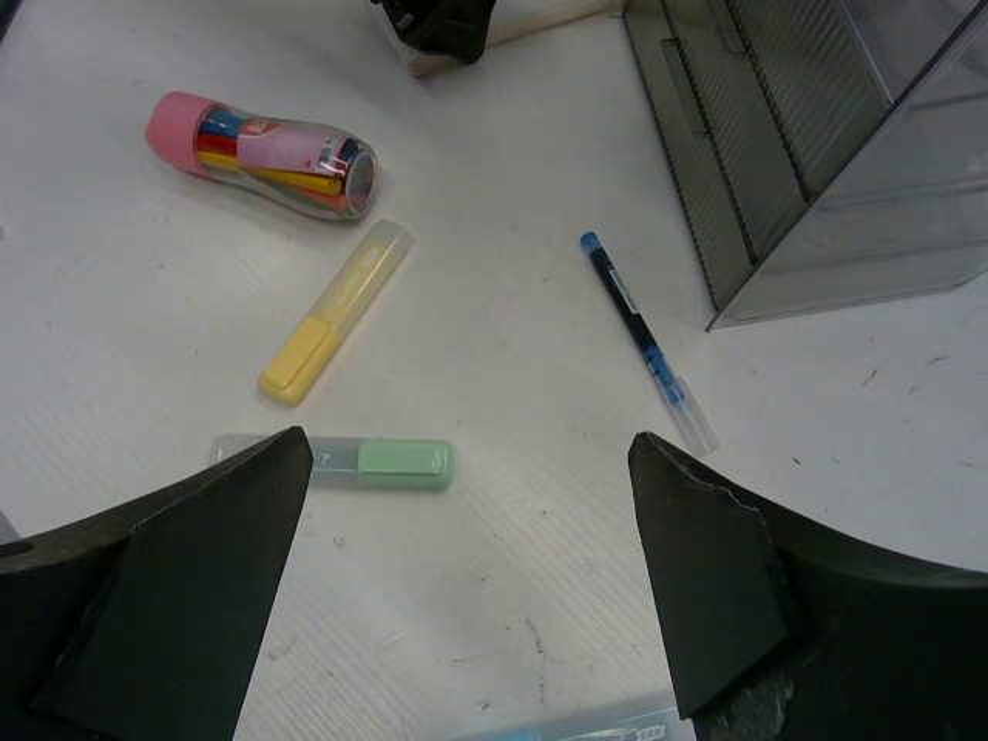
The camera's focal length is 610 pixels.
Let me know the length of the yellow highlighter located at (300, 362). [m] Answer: 0.120m
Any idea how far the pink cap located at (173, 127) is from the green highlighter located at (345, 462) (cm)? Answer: 21.2cm
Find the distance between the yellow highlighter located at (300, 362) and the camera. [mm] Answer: 306mm
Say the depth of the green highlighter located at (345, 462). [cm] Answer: 29.9cm
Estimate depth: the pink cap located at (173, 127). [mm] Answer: 333mm
